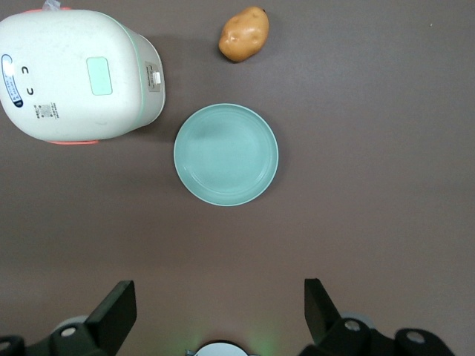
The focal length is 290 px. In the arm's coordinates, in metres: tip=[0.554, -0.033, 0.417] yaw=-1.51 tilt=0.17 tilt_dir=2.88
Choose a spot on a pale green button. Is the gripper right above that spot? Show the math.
Pale green button: at (98, 66)
Where the gripper would land: (247, 144)
Error right in the image: about -0.176 m
Error up in the image: about 0.132 m
Image right, in the arm's axes = (cos(yaw), sin(yaw)) = (cos(-1.51), sin(-1.51)) = (0.061, -0.998)
Image up, in the arm's axes = (-sin(yaw), cos(yaw)) = (0.998, 0.061)
Move = error right * image right + error up * image up = -0.176 * (0.061, -0.998) + 0.132 * (0.998, 0.061) = (0.121, 0.184) m
Target = tip + move = (0.554, -0.033) + (0.121, 0.184) = (0.675, 0.151) m
Length of the move = sqrt(0.121^2 + 0.184^2) = 0.220 m
Lined up (within 0.02 m)? 0.220 >= 0.02, so no
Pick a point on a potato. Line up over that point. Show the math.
Potato: at (245, 33)
Where the gripper would land: (247, 144)
Error right in the image: about 0.000 m
Error up in the image: about 0.186 m
Image right, in the arm's axes = (cos(yaw), sin(yaw)) = (cos(-1.51), sin(-1.51)) = (0.061, -0.998)
Image up, in the arm's axes = (-sin(yaw), cos(yaw)) = (0.998, 0.061)
Move = error right * image right + error up * image up = 0.000 * (0.061, -0.998) + 0.186 * (0.998, 0.061) = (0.186, 0.011) m
Target = tip + move = (0.554, -0.033) + (0.186, 0.011) = (0.740, -0.022) m
Length of the move = sqrt(0.186^2 + 0.011^2) = 0.186 m
Already lined up (within 0.02 m)? 0.186 >= 0.02, so no
